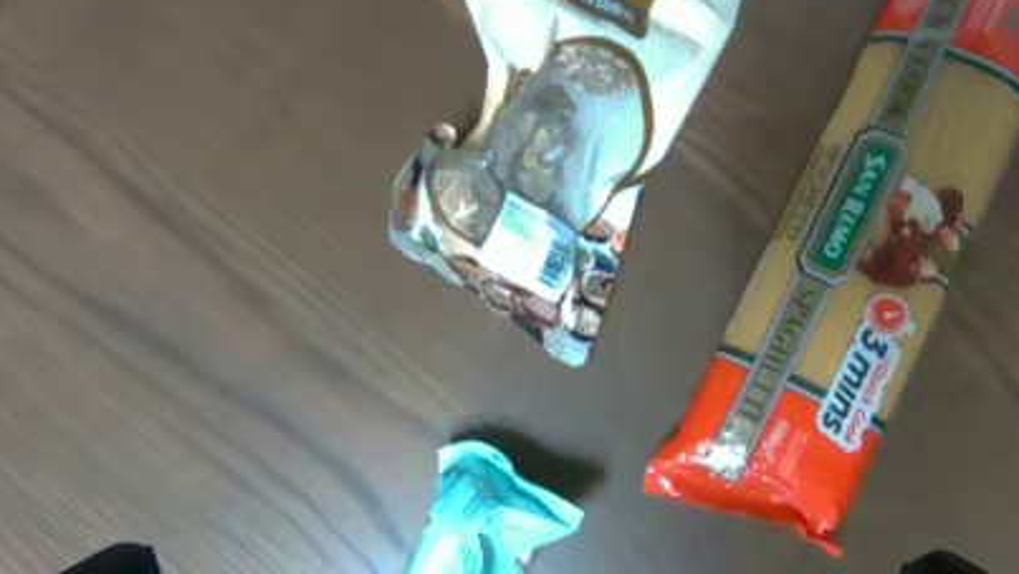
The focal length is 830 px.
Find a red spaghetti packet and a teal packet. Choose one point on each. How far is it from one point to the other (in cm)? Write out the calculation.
Red spaghetti packet: pixel (767, 453), depth ~ 38.2 cm
Teal packet: pixel (499, 517), depth ~ 37.4 cm
Offset in the image plane ~ 12.7 cm
Depth offset = 38.2 - 37.4 = 0.8 cm
Straight-line distance = sqrt(offset in the image plane**2 + depth offset**2) = sqrt(12.7**2 + 0.8**2) = 12.7 cm
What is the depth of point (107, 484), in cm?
44.3
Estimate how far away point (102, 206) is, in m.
0.47
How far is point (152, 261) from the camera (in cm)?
45.9
